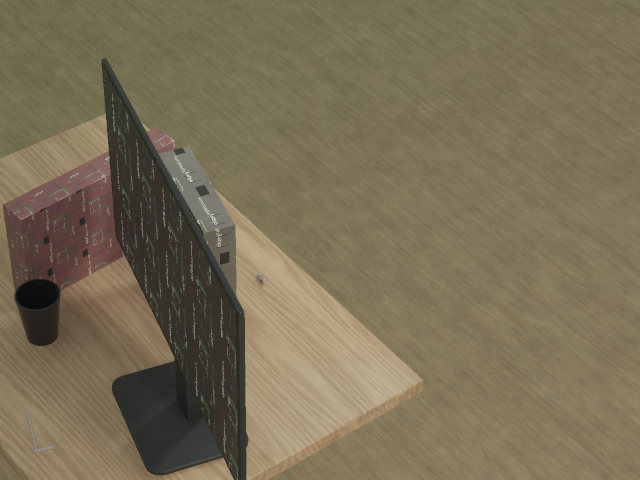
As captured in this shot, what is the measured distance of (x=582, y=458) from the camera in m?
3.687

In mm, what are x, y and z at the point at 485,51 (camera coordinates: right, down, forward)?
(485, -552, 4832)

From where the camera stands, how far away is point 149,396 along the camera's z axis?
8.762 ft

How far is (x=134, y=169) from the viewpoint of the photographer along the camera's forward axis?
8.158ft

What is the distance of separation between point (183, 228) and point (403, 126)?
2335 mm

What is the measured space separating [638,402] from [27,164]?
1557 millimetres

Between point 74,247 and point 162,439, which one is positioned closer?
point 162,439

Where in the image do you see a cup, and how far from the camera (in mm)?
(39, 310), 2692 mm

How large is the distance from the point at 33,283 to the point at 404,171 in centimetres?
183.0

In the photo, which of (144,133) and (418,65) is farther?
(418,65)

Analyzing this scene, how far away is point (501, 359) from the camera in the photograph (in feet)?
12.823

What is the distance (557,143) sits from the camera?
14.830ft

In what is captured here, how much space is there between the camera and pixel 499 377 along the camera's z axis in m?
3.865

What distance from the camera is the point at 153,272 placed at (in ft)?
8.345

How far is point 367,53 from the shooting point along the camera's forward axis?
4.811 m

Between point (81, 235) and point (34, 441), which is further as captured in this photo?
point (81, 235)

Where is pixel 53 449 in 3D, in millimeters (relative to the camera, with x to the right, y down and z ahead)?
(-419, 330, 2596)

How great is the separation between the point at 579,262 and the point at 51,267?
1752 millimetres
